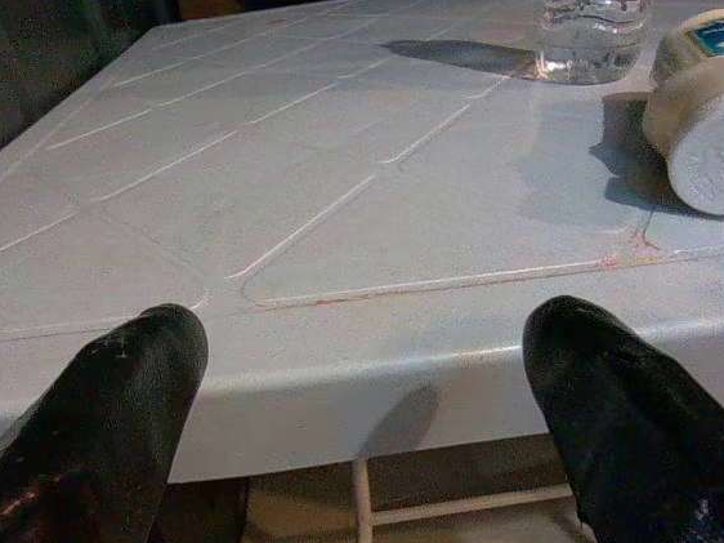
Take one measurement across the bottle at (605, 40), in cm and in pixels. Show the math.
Actual size ≈ 5.9 cm
Edges: (540, 40), (643, 40)
Size in pixels = 643 - 540 = 103 px
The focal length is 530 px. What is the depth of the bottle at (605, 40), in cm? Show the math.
Depth = focal length · actual size / size in pixels = 530 · 5.9 / 103 = 30.4 cm
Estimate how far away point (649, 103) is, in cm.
21.7
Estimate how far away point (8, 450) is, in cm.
6.0
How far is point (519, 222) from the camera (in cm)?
20.0
